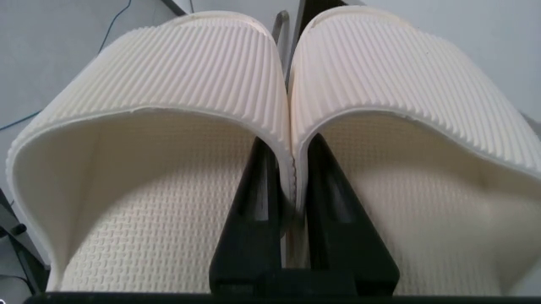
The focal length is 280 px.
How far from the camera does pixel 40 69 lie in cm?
131.8

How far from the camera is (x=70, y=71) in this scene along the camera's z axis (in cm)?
131.7

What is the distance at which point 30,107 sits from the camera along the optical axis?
123.3 centimetres

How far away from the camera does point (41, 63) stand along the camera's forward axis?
1.332 meters

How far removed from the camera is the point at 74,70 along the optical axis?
1.318 m

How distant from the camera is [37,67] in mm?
1324

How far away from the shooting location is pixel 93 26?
1.445 meters

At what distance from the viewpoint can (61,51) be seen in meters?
1.366
